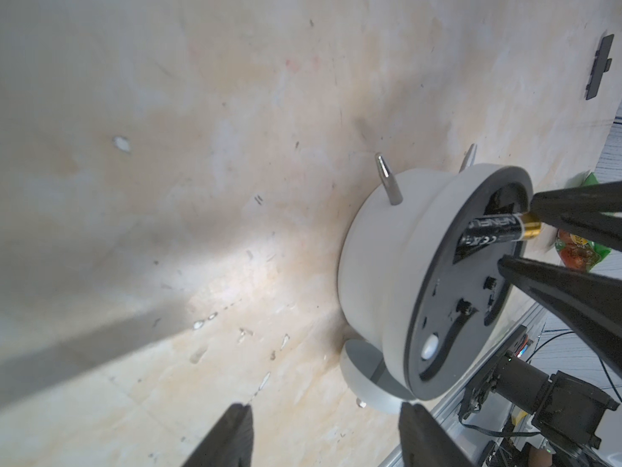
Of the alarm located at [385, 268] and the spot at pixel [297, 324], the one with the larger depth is the spot at pixel [297, 324].
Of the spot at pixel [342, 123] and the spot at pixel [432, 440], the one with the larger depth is the spot at pixel [342, 123].
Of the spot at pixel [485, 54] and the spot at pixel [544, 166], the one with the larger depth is the spot at pixel [544, 166].
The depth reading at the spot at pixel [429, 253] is 10.2 cm.
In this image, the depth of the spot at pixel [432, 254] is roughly 10.2 cm.
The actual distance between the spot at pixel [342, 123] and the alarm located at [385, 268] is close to 6.1 cm.
